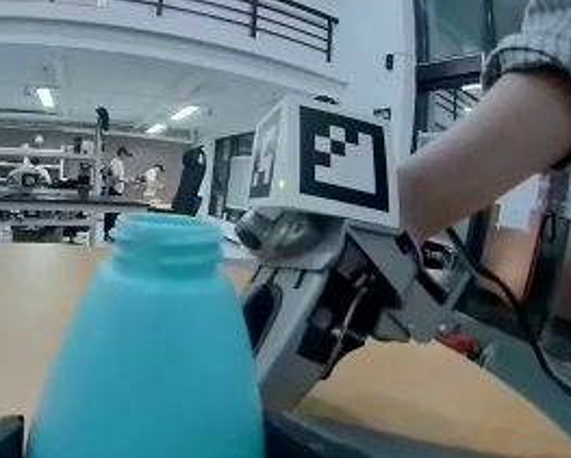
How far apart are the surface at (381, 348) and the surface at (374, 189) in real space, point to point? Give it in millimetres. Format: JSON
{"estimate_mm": 296}

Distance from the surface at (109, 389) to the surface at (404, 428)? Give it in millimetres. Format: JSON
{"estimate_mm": 259}

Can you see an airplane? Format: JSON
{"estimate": false}

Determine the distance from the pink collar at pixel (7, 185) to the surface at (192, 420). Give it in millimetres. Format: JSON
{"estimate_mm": null}

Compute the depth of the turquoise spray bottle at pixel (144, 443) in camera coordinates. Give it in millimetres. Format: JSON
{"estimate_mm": 52}

